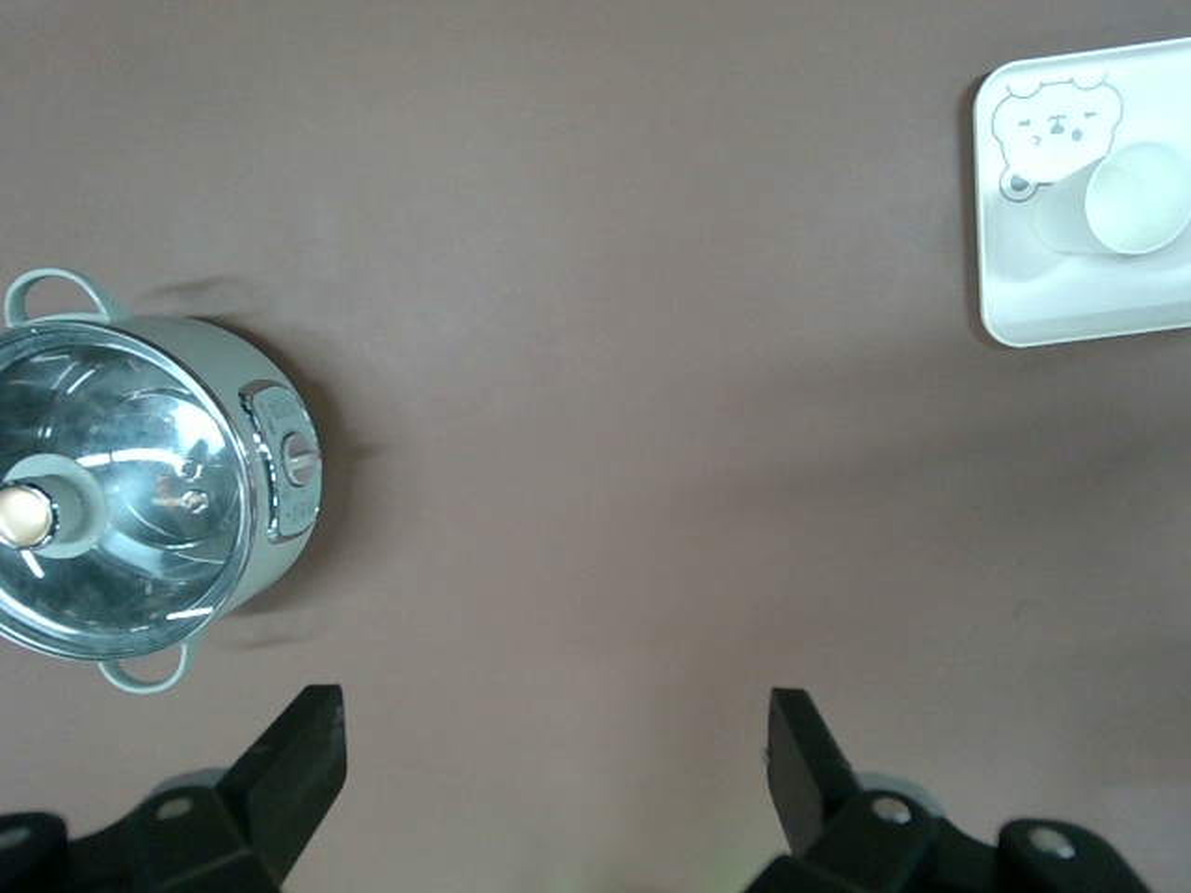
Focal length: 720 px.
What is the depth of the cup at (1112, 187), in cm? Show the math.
Real size ≈ 7.1 cm
Endpoints: (1112, 151), (1112, 253)
Size in the image = 253 - 151 = 102 px
Depth = focal length * real size / size in the image = 720 * 7.1 / 102 = 50.1 cm
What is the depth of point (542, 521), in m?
0.632
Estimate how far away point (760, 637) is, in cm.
64.6
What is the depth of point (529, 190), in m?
0.587
